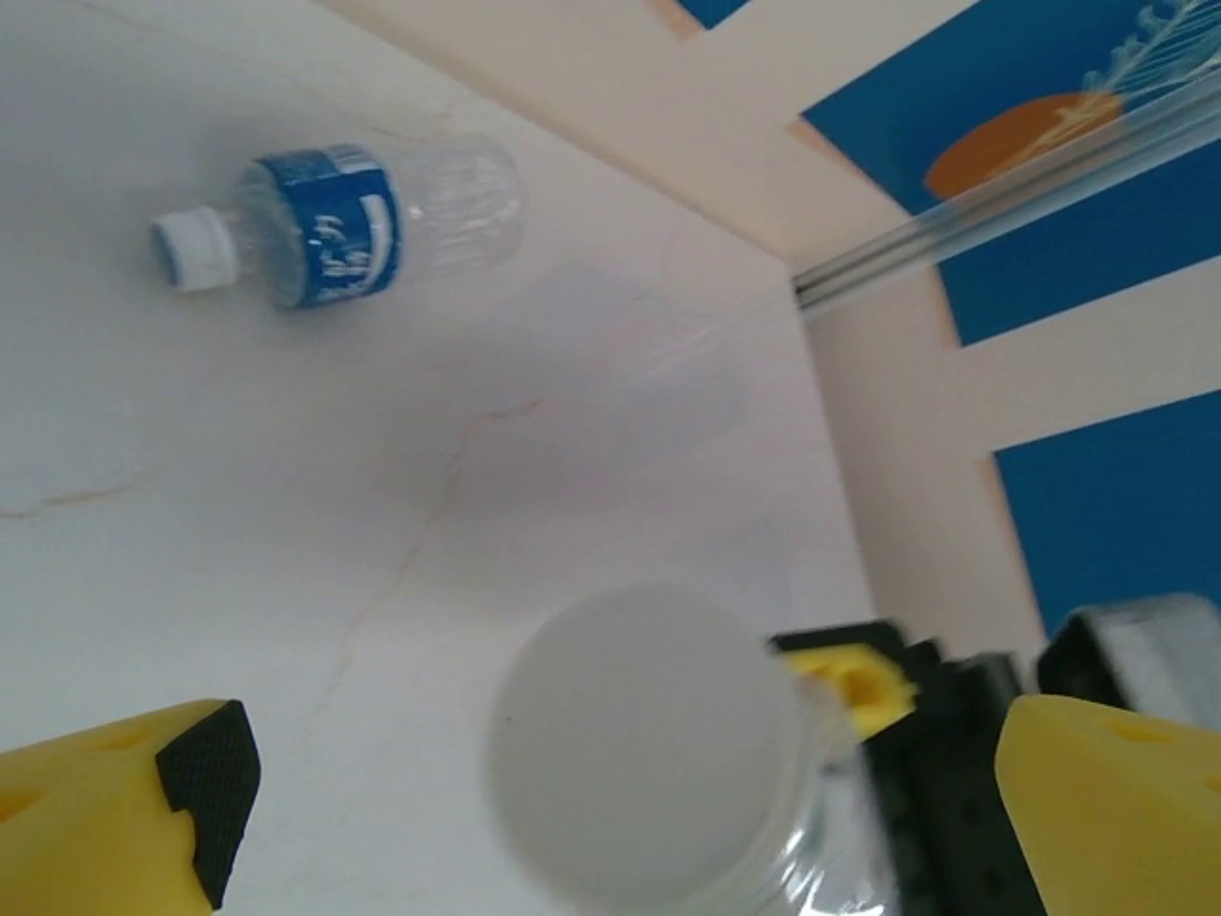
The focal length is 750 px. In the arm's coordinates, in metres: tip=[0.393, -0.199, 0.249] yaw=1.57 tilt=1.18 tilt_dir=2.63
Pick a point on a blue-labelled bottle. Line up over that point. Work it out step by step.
Blue-labelled bottle: pixel (334, 228)
Spot straight below the gripper: (61, 810)
Error right in the image ≈ 0.017 m
Error up in the image ≈ 0.212 m
Image right, in the arm's axes = (cos(yaw), sin(yaw)) = (cos(1.57), sin(1.57)) = (0.001, 1.000)
Image up, in the arm's axes = (-sin(yaw), cos(yaw)) = (-1.000, 0.001)
Move = error right · image right + error up · image up = 0.017 · (0.001, 1.000) + 0.212 · (-1.000, 0.001) = (-0.212, 0.017) m
Goal = tip + move = (0.393, -0.199) + (-0.212, 0.017) = (0.181, -0.182) m
Length of the move = √((-0.212)² + 0.017²) = 0.213 m
Already lined up (within 0.02 m)? 0.213 ≥ 0.02, so no
